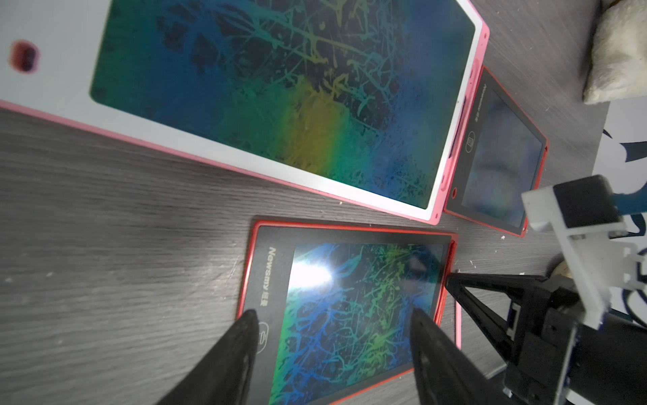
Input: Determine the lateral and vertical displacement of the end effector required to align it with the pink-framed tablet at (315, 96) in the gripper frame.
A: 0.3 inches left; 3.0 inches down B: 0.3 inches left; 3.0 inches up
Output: B
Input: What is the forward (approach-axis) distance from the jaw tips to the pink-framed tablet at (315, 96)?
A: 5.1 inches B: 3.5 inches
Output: B
